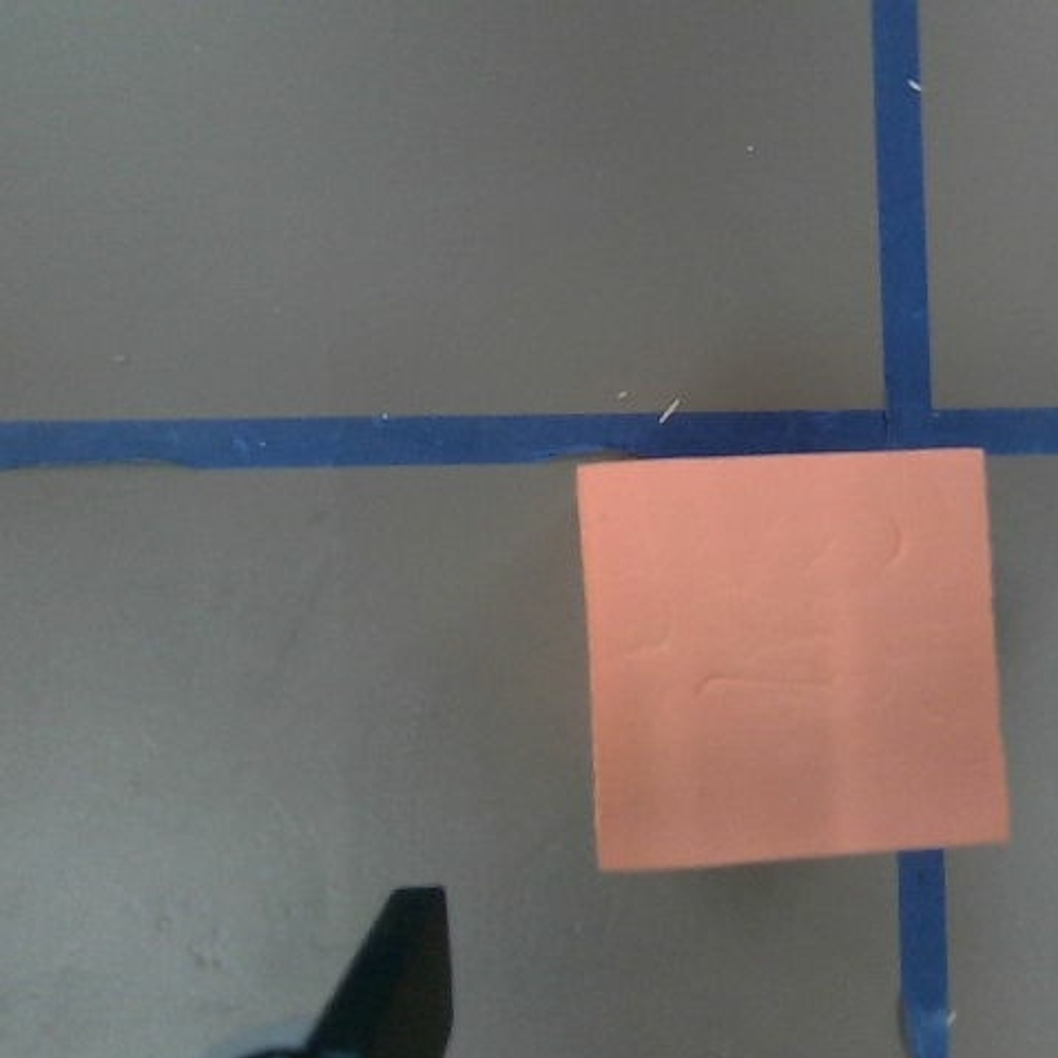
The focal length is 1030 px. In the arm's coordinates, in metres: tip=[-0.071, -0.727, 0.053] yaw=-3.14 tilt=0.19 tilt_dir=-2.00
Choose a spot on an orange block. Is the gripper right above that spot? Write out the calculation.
Orange block: at (793, 658)
Spot straight below the gripper: (719, 835)
Gap right in the picture: about 0.005 m
Gap up in the picture: about 0.039 m
Picture right, in the arm's axes = (cos(yaw), sin(yaw)) = (cos(-3.14), sin(-3.14)) = (-1.000, -0.002)
Picture up, in the arm's axes = (-sin(yaw), cos(yaw)) = (0.002, -1.000)
Move = gap right * picture right + gap up * picture up = 0.005 * (-1.000, -0.002) + 0.039 * (0.002, -1.000) = (-0.005, -0.039) m
Goal = tip + move = (-0.071, -0.727) + (-0.005, -0.039) = (-0.076, -0.766) m
Length of the move = sqrt((-0.005)^2 + (-0.039)^2) = 0.039 m
Lined up (within 0.02 m)? 0.039 >= 0.02, so no
